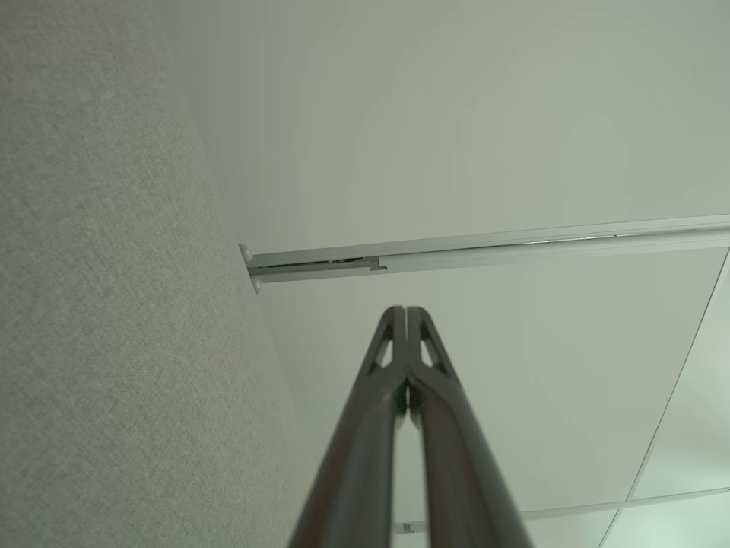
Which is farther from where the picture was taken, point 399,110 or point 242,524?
point 399,110

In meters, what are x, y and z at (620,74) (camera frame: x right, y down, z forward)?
(0.418, -0.330, 0.567)

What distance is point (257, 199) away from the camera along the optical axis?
0.697m

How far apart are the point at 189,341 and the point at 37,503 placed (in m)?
0.129

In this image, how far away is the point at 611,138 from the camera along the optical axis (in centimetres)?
61.3

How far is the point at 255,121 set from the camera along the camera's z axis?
2.079 ft

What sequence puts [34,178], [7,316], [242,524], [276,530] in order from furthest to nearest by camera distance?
[276,530]
[242,524]
[34,178]
[7,316]

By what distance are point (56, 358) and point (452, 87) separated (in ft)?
1.981

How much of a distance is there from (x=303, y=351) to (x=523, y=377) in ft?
1.750

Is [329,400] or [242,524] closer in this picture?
[242,524]

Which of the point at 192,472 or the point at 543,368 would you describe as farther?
the point at 543,368

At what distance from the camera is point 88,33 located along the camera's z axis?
223 mm

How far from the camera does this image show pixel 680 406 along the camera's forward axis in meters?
0.907

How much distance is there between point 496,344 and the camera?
83.2 centimetres

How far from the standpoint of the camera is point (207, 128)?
25.27 inches

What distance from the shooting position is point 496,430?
3.140 ft

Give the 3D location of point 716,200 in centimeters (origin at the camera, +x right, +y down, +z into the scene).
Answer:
(69.7, -14.9, 65.0)

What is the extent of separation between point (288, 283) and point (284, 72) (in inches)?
14.88

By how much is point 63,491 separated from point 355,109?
0.589 metres

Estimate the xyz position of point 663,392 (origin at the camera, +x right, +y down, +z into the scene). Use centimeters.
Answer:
(79.7, 31.6, 88.2)

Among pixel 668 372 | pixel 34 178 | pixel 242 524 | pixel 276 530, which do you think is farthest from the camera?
pixel 668 372

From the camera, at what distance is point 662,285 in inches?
29.32

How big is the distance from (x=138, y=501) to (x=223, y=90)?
1.925ft
